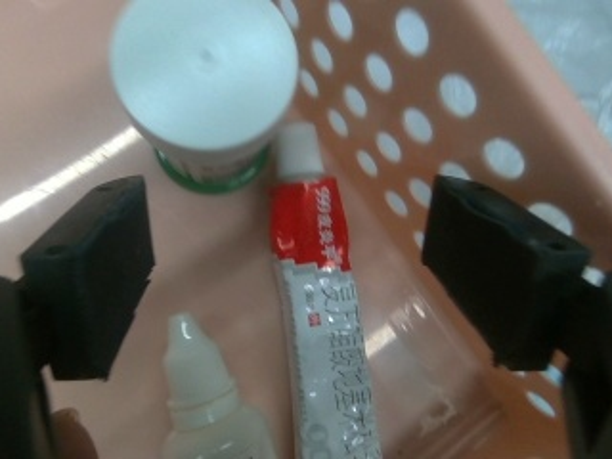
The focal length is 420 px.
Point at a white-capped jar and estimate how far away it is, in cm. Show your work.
Pixel: (203, 54)
Edge pixels: (119, 96), (291, 96)
Apparent span = 291 − 119 = 172 px
Real span ≈ 3.6 cm
Distance from the camera = focal length × real span ÷ apparent span = 420 × 3.6 ÷ 172 = 8.8 cm
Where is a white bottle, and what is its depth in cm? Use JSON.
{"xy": [220, 431], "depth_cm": 11.2}
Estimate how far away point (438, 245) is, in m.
0.09
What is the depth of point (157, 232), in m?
0.14
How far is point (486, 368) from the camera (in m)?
0.14
